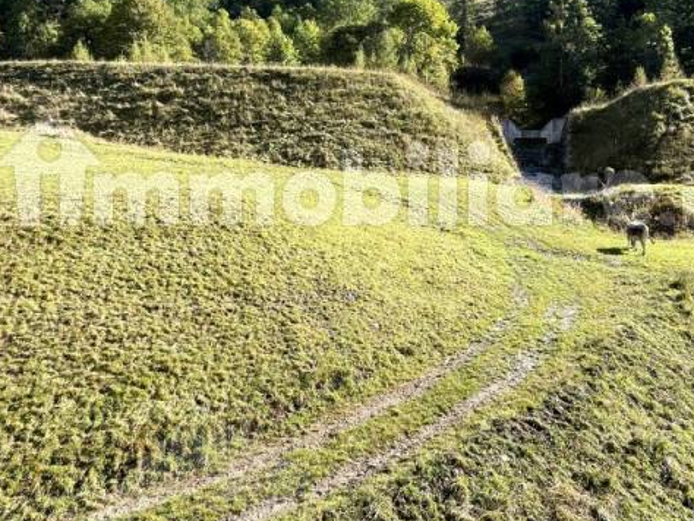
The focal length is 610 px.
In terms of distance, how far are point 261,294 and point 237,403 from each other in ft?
17.5

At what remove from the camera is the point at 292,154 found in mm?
44482

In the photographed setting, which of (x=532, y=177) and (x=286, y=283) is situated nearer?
(x=286, y=283)

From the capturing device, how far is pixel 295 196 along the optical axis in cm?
3147

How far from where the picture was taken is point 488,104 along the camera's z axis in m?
66.4

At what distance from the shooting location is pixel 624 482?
14.6 metres

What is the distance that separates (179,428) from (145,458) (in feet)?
3.49

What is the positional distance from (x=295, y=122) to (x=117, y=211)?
975 inches

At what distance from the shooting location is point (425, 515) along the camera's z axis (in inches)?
523

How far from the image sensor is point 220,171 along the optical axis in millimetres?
35144

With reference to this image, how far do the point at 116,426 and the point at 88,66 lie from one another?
154 feet

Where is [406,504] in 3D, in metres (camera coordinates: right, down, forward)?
(1.25, 4.85, 13.43)

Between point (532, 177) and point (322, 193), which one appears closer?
point (322, 193)

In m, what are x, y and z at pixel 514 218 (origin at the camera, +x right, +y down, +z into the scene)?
(9.95, -2.73, 35.64)

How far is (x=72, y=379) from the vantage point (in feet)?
53.8

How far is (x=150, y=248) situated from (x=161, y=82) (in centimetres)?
3298

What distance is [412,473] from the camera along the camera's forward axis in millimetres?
14239

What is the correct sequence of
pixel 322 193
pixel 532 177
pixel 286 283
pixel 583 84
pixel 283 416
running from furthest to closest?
pixel 583 84
pixel 532 177
pixel 322 193
pixel 286 283
pixel 283 416

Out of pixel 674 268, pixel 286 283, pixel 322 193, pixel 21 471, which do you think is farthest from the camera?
pixel 322 193

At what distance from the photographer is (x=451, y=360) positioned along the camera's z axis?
64.3ft

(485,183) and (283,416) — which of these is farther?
(485,183)

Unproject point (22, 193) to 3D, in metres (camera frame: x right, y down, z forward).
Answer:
(-13.46, -2.99, 25.48)

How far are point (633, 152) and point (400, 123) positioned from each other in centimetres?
1909
